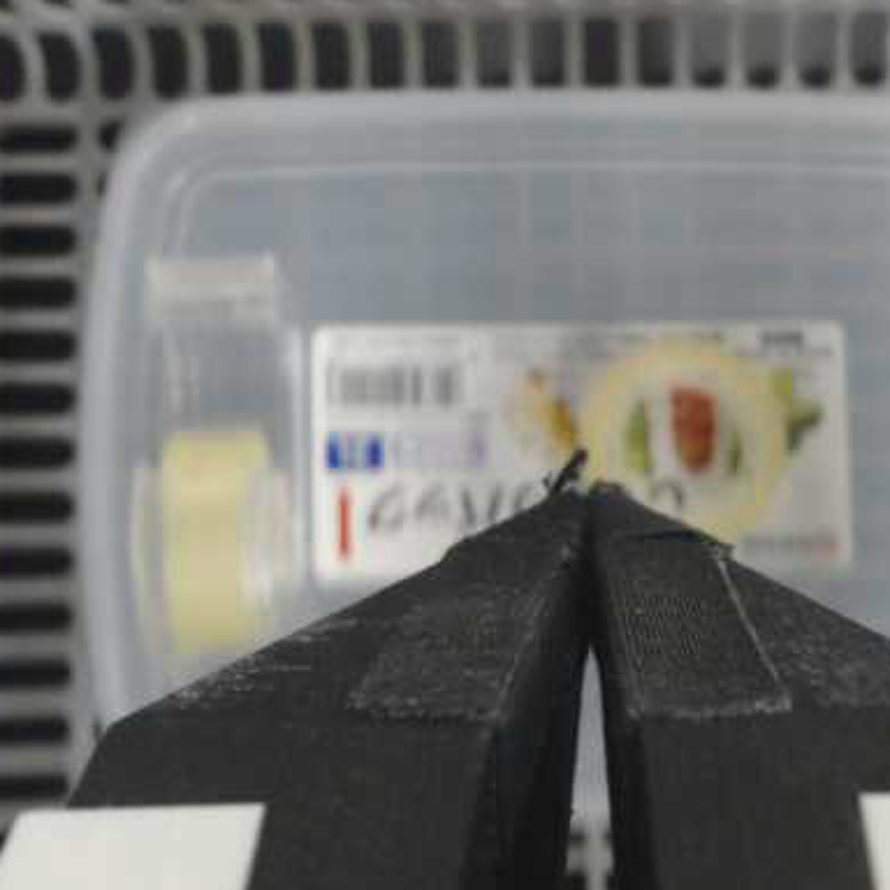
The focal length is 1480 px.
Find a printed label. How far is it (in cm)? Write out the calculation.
Location: (446, 422)
Endpoints: (314, 454), (847, 441)
Size in the image = sqrt((847 - 314)**2 + (454 - 441)**2) = 533 px
True size ~ 11.2 cm
Depth = focal length * true size / size in the image = 1480 * 11.2 / 533 = 31.1 cm
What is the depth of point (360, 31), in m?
0.390
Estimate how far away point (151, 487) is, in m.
0.290
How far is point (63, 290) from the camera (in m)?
0.391
